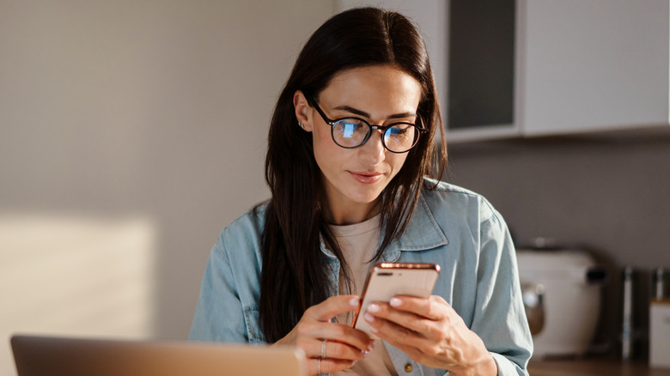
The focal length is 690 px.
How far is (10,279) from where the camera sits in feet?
6.24

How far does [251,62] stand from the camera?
2.58m

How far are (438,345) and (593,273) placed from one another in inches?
50.9

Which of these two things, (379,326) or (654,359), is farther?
(654,359)

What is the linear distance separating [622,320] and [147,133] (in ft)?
5.27

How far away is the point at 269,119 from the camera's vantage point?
2.61 m

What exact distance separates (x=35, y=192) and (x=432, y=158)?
3.92 feet

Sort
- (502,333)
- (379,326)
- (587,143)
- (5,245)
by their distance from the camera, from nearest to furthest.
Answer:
(379,326)
(502,333)
(5,245)
(587,143)

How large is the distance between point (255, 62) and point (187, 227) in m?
0.68

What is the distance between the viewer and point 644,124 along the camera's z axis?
1845mm

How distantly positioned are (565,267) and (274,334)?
1119 mm

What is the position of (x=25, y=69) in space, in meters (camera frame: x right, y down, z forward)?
(-0.87, -0.33, 1.95)

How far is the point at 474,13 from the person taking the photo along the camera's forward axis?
7.38 feet

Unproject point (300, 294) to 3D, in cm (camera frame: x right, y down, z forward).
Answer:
(-6, 19, 124)

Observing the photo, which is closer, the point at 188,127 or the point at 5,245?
the point at 5,245

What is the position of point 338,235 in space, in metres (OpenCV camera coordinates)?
(0.01, 0.09, 1.29)

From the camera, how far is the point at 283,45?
2.70 m

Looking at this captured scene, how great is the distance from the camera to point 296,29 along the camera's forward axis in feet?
9.02

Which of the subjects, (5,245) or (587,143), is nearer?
(5,245)

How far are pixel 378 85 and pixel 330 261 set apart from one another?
0.34 metres

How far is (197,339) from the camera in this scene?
4.17ft

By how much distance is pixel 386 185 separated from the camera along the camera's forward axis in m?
1.27

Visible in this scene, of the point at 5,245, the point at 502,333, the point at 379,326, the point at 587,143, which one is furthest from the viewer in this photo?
the point at 587,143
